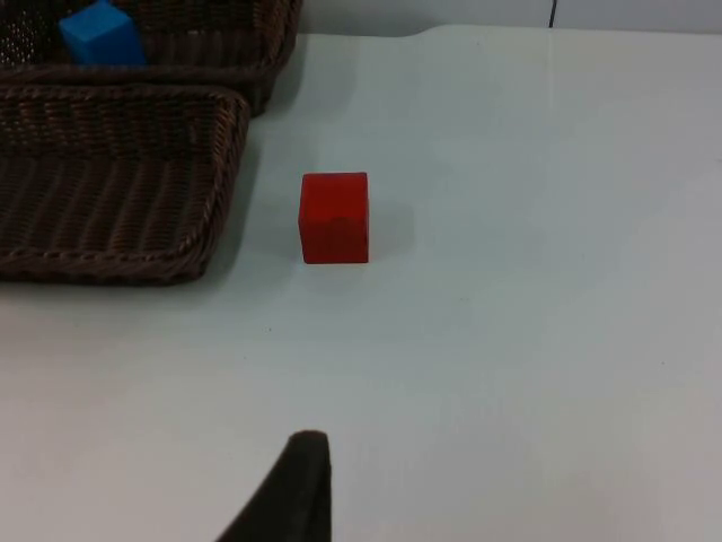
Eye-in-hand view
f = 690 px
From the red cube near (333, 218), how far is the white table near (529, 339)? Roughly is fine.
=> about 159 mm
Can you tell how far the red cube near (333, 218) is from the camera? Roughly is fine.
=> about 482 mm
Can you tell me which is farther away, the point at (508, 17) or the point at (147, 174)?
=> the point at (508, 17)
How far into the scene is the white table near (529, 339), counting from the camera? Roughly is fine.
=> about 468 mm
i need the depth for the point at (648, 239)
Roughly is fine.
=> about 523 mm
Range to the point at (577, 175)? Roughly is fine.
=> about 573 mm
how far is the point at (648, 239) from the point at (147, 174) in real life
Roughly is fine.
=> about 401 mm
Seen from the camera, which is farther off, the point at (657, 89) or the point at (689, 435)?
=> the point at (657, 89)
